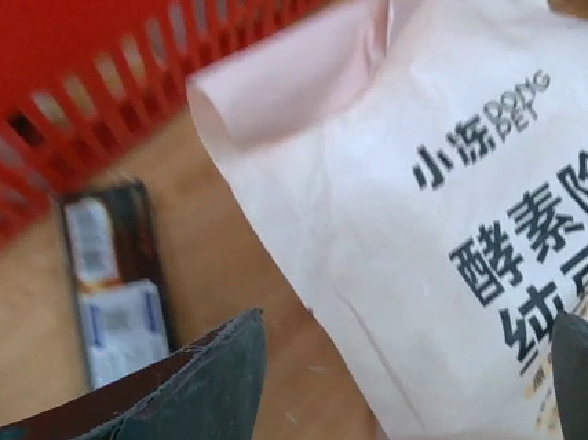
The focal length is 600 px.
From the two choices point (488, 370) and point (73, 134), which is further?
point (73, 134)

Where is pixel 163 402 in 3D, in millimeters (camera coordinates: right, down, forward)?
(-19, 27, 92)

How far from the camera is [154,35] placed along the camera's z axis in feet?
1.082

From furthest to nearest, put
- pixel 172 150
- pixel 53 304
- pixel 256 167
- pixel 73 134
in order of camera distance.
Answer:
pixel 172 150 → pixel 53 304 → pixel 73 134 → pixel 256 167

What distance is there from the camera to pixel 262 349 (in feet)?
0.475

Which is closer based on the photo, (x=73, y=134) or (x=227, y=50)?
(x=73, y=134)

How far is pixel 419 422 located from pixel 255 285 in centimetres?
20.1

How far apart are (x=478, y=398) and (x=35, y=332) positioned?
0.275 meters

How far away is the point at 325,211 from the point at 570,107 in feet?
0.332

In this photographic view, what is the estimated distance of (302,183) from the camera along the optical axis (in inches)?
6.73

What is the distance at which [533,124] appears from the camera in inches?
7.70

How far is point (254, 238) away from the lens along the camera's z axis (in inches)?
15.33

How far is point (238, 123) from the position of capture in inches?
6.09

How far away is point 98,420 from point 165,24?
27.2 cm

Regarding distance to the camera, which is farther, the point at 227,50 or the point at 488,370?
the point at 227,50

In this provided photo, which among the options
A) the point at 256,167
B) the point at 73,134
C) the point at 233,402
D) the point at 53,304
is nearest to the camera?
the point at 233,402

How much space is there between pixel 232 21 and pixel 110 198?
12.4 centimetres

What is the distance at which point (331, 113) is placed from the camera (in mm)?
174

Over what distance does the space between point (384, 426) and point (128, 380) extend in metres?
0.112

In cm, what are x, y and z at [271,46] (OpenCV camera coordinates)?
(-0.5, -4.5, 16.2)

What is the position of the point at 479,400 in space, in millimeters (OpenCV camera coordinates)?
(61, 60, 185)

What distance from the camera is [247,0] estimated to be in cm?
36.5

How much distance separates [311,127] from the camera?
0.567 ft
